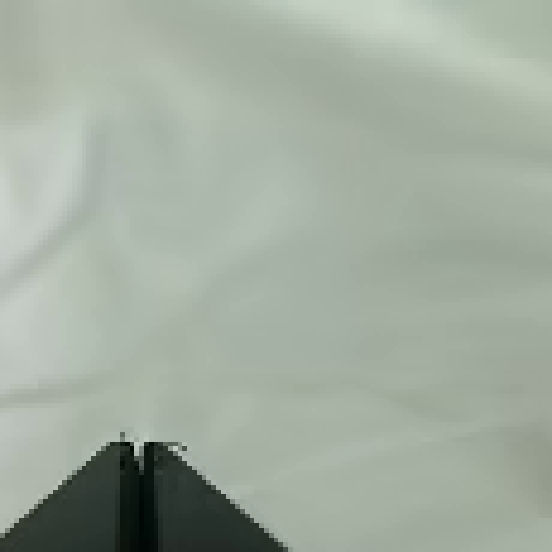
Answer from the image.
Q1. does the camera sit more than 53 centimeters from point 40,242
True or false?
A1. False.

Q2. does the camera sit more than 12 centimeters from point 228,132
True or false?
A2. True.

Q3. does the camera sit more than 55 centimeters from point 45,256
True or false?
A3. False.

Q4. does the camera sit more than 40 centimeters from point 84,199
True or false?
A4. False.

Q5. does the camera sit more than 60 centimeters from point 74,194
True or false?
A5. False.

